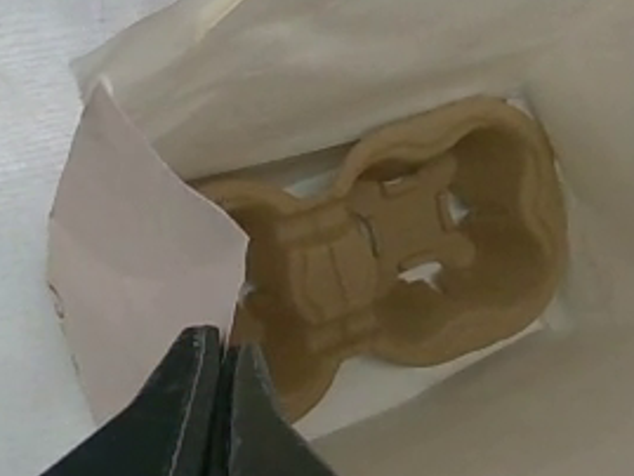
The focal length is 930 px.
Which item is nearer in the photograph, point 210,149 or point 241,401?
point 241,401

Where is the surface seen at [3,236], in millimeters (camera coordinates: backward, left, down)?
(-389, 135, -1)

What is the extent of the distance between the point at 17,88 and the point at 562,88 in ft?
0.754

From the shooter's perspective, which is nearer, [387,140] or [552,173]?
[387,140]

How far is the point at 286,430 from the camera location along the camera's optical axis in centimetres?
10.2

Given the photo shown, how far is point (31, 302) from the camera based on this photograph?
393 millimetres

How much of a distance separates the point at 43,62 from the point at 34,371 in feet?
0.438

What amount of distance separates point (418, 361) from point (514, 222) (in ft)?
0.242

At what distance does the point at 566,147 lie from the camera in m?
0.408

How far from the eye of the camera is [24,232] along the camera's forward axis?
392 millimetres

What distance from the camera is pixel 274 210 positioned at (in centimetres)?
35.6

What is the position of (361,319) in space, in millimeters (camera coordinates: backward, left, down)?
(-382, -18, 33)

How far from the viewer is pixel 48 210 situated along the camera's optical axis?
0.396m

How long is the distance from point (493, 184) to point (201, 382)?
0.311 metres

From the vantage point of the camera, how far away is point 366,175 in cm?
39.2

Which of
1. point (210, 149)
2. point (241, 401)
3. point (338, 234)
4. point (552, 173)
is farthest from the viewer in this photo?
point (552, 173)

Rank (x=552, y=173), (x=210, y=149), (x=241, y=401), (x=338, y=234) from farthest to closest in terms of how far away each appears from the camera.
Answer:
(x=552, y=173), (x=338, y=234), (x=210, y=149), (x=241, y=401)

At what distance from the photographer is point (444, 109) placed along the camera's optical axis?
0.389 meters

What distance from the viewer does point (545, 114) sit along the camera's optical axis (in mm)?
409

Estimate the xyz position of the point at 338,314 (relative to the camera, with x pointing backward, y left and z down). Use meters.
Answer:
(-0.374, -0.008, 0.031)

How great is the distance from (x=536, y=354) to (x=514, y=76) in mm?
124

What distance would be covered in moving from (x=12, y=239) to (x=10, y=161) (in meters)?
0.033
